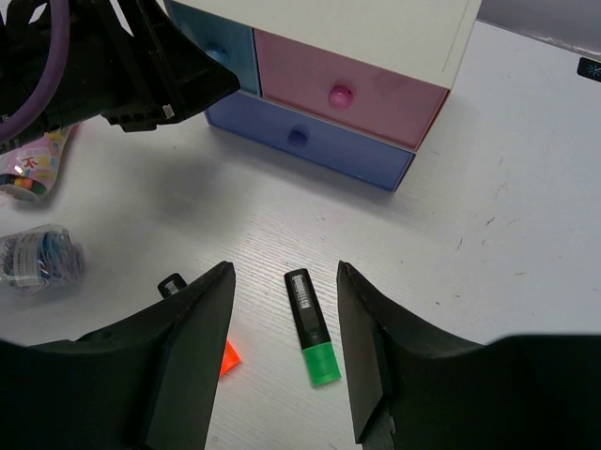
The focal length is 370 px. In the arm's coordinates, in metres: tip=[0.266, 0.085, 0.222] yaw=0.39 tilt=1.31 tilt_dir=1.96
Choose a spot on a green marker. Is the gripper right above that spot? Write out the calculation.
Green marker: at (311, 326)
Where the gripper would land: (292, 340)
Gap right in the picture ≈ 0.017 m
Gap up in the picture ≈ 0.010 m
Picture right, in the arm's axes = (cos(yaw), sin(yaw)) = (cos(0.39), sin(0.39)) = (0.925, 0.380)
Picture up, in the arm's axes = (-sin(yaw), cos(yaw)) = (-0.380, 0.925)
Move = gap right · picture right + gap up · picture up = 0.017 · (0.925, 0.380) + 0.010 · (-0.380, 0.925) = (0.012, 0.016) m
Target = tip + move = (0.266, 0.085) + (0.012, 0.016) = (0.278, 0.101) m
Length of the move = √(0.012² + 0.016²) = 0.02000 m
Lined up (within 0.02 m)? 0.02000 ≥ 0.02, so no
